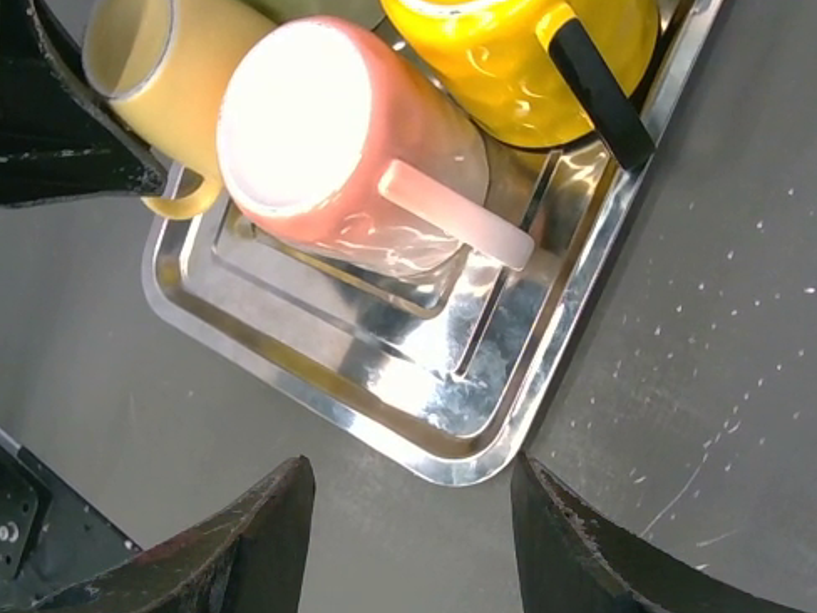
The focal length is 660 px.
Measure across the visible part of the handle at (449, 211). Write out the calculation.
True span: about 6.5 cm
Endpoints: (384, 174), (529, 257)
Span in pixels = sqrt((529 - 384)^2 + (257 - 174)^2) = 167 px
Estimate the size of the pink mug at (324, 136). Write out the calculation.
True span: about 11.4 cm
Endpoints: (243, 63), (452, 253)
Span in pixels = sqrt((452 - 243)^2 + (253 - 63)^2) = 282 px
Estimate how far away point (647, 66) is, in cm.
26.1
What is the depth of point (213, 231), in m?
0.378
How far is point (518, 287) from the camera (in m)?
0.291
